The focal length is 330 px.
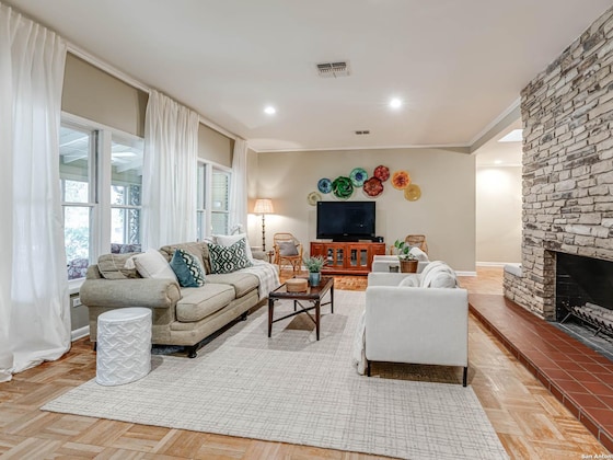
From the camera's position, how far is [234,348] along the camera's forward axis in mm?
2923

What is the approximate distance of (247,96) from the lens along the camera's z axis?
4.17 m

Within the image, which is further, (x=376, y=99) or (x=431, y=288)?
(x=376, y=99)

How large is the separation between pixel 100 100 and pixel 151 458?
3.30 meters

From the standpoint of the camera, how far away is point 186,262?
10.7 feet

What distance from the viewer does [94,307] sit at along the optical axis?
9.26ft

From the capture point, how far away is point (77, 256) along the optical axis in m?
3.39

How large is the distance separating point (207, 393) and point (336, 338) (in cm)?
133

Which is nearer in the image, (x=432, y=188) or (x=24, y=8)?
(x=24, y=8)

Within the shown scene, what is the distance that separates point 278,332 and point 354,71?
277 cm

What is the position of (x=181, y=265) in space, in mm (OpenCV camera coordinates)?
(-1202, 344, 3251)

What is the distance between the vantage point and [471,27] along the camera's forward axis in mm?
2547

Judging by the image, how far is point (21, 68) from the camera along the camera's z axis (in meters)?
2.66

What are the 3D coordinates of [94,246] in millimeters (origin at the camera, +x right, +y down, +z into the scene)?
(-2178, 175, 3526)

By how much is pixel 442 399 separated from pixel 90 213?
3627 millimetres

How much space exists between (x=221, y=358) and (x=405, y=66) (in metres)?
3.19

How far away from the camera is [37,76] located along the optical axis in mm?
2767

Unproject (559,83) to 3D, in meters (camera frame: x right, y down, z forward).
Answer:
(2.38, -1.37, 2.96)

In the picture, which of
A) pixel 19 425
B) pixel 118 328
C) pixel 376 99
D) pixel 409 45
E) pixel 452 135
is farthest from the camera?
pixel 452 135

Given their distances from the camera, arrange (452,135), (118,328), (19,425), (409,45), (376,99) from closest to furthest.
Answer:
(19,425) < (118,328) < (409,45) < (376,99) < (452,135)

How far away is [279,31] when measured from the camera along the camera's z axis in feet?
8.84

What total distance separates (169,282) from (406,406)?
197 cm

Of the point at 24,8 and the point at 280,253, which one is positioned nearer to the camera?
the point at 24,8
